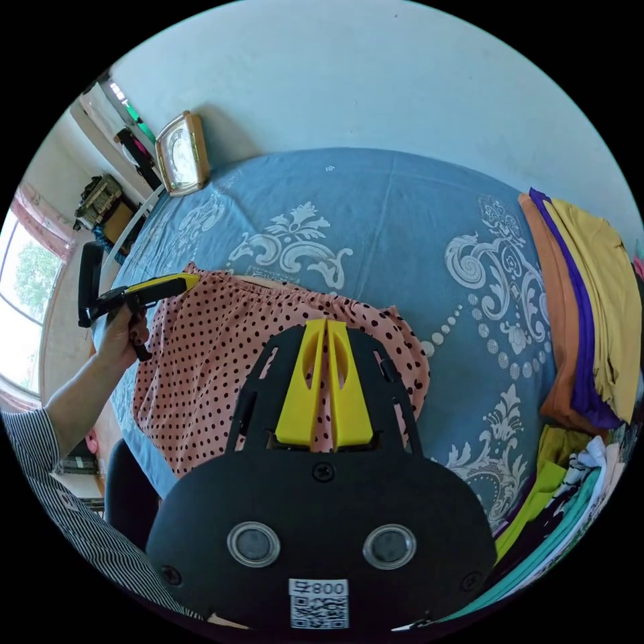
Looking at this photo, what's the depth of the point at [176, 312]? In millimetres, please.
roughly 376 millimetres
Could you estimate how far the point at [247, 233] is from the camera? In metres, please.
roughly 0.453 metres
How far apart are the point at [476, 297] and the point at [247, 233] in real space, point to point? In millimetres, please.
roughly 554 millimetres
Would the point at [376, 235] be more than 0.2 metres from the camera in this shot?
yes
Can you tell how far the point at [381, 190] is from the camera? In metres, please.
roughly 0.387 metres
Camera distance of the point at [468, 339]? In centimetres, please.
roughly 25.3 centimetres
